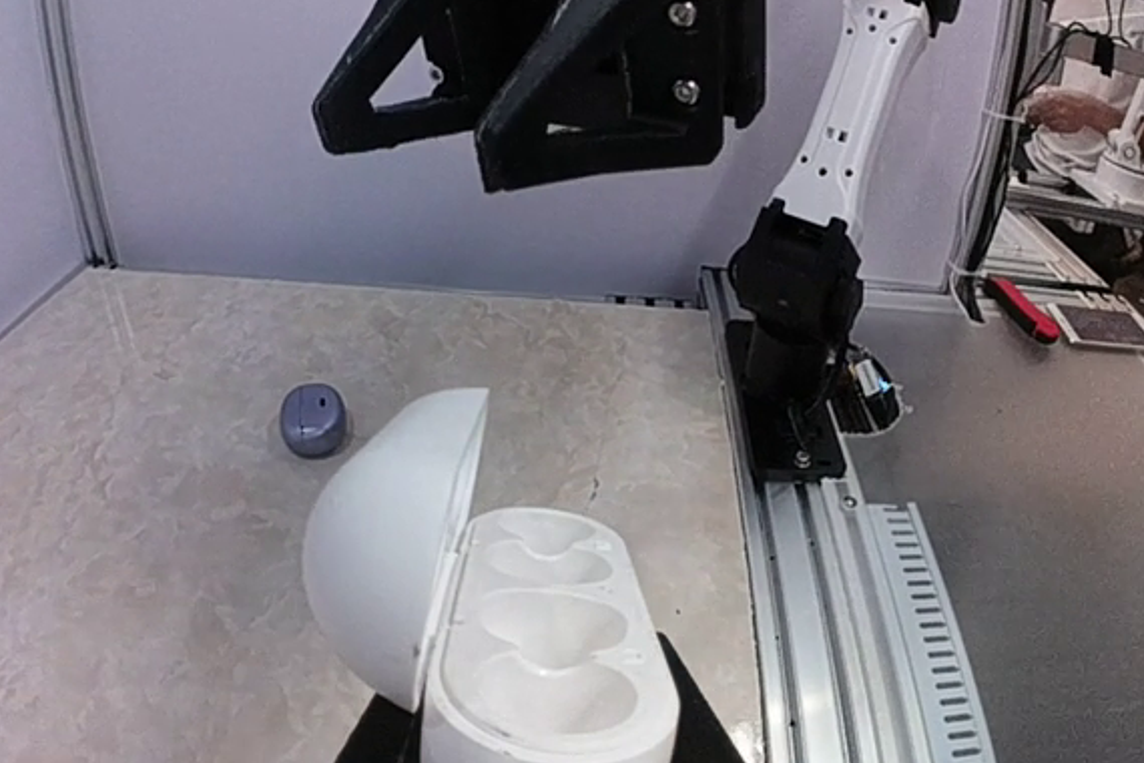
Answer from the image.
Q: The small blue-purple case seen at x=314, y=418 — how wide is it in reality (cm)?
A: 5 cm, roughly.
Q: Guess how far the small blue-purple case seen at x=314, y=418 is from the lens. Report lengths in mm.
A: 481 mm or so.
